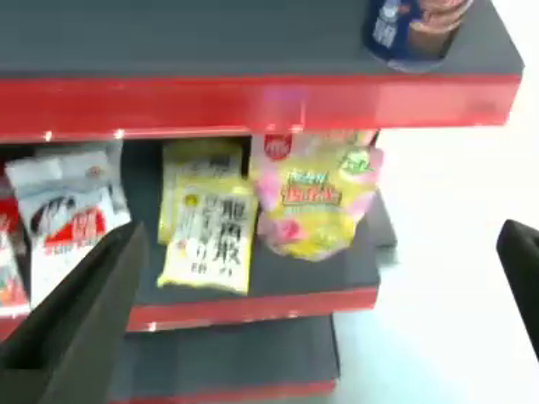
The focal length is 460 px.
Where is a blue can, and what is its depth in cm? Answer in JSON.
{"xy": [412, 27], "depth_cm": 29.2}
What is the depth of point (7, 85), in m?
0.280
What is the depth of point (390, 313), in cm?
118.8
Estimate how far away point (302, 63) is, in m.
0.310
